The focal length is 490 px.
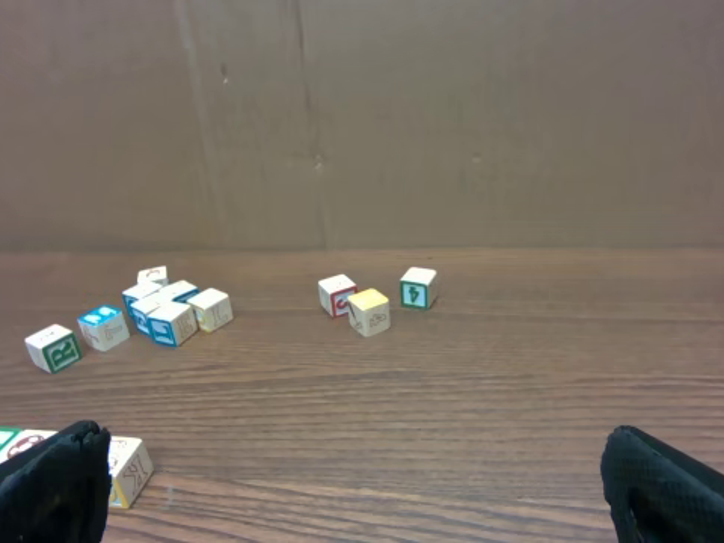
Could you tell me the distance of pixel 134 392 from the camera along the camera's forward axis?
1.352 ft

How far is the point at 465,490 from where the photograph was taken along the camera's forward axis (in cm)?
29.7

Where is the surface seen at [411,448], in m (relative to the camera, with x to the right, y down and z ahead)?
(0.033, 0.120, 0.332)

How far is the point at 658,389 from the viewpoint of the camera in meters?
0.360

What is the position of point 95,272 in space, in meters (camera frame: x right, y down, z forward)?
(-0.351, 0.001, 0.648)

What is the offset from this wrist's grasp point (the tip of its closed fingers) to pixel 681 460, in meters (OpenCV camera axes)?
(0.049, -0.005, -0.019)

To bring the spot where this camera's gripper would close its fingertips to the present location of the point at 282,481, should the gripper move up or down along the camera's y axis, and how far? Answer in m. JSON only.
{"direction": "down", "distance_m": 0.101}

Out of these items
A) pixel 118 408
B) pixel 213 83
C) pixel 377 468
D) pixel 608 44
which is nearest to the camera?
pixel 377 468

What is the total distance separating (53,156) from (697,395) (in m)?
0.785

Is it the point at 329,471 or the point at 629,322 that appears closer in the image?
the point at 329,471

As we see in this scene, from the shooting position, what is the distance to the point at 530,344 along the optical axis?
42.4 centimetres

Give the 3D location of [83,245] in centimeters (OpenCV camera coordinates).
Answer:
(-41.7, -4.0, 73.5)

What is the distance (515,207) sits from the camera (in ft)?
1.938

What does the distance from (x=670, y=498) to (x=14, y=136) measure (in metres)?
0.827

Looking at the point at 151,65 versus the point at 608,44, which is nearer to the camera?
the point at 608,44

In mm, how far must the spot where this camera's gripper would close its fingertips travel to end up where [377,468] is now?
244

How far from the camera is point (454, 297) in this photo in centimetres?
50.9

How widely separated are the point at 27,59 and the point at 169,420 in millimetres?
527

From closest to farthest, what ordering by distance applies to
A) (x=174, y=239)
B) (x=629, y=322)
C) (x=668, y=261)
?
(x=629, y=322) < (x=668, y=261) < (x=174, y=239)

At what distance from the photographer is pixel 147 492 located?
317 mm

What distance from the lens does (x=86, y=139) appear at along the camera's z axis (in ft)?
2.140

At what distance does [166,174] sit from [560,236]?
1.686 ft

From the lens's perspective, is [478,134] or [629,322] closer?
[629,322]

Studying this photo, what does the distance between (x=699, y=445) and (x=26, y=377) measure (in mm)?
539

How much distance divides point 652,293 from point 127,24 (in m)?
0.653

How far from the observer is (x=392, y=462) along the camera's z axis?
32.2 centimetres

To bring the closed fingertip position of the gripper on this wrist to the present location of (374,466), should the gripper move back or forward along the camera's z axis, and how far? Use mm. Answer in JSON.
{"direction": "forward", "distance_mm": 225}
